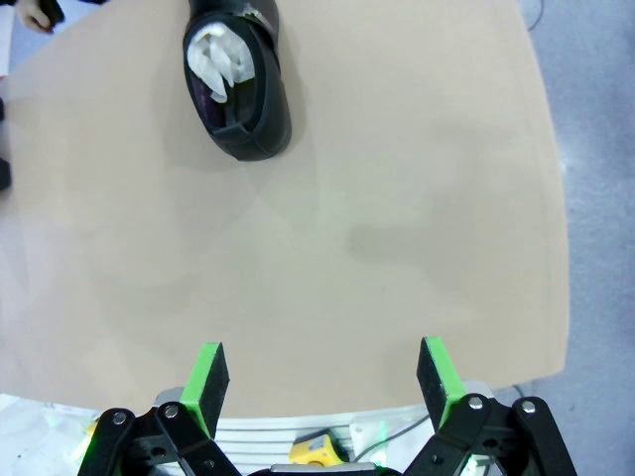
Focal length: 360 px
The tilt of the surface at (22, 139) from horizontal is 0°.
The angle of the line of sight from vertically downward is 12°.
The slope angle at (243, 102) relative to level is 18°.
